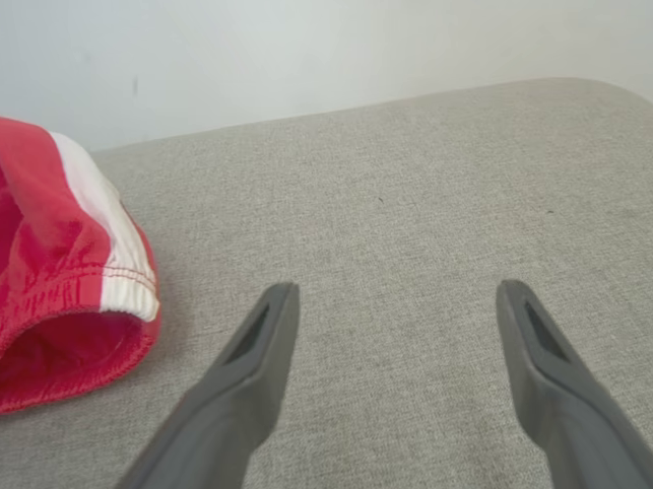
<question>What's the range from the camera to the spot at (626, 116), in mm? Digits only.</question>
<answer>338</answer>
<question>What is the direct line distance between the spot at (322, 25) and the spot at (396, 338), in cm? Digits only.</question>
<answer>40.5</answer>
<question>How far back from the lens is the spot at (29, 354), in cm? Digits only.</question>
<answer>19.8</answer>
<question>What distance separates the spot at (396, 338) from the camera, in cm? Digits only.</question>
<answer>19.6</answer>
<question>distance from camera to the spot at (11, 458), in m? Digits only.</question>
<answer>0.187</answer>
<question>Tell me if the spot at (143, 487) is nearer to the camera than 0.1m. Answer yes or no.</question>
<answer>Yes.</answer>
